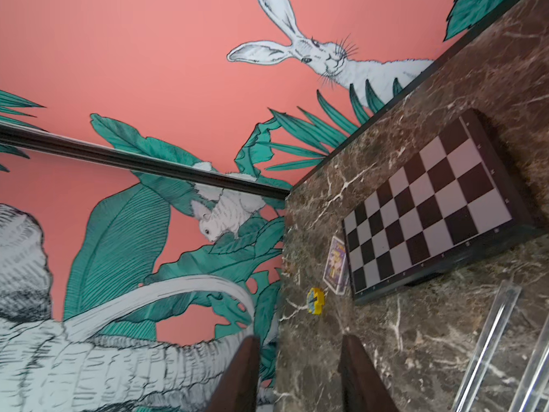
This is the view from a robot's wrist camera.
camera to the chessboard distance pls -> ~0.316m
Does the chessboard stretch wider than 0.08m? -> yes
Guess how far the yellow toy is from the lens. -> ~0.585m
